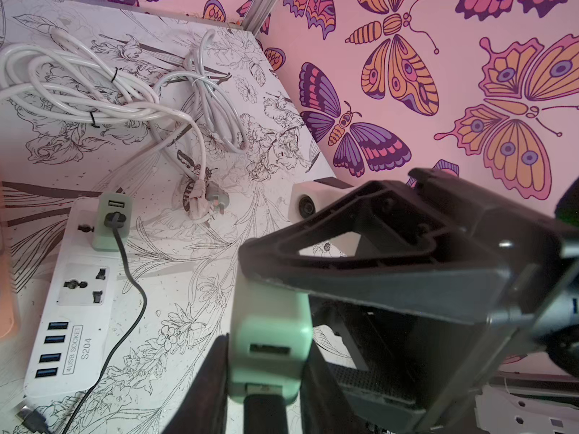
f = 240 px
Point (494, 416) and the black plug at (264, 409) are 38.0 centimeters apart.
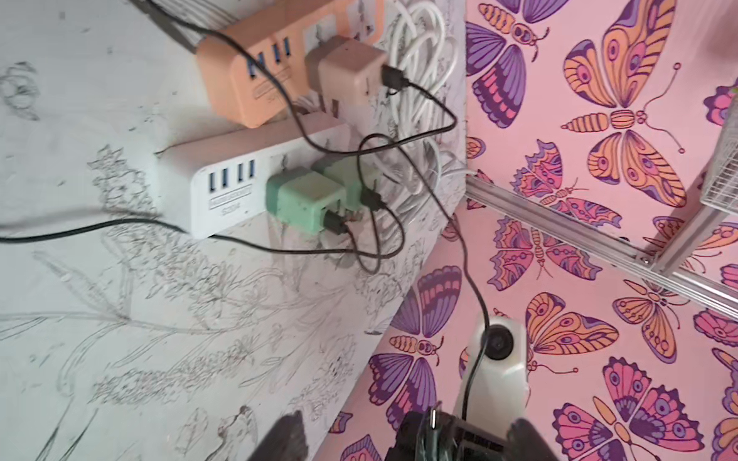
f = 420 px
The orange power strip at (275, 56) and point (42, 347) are 20.8 centimeters apart.
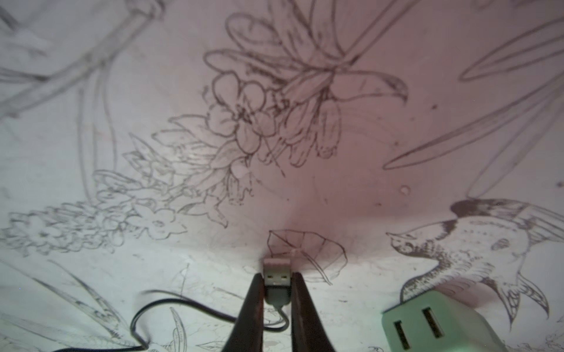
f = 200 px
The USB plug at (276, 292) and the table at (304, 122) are 7.9 centimeters apart.
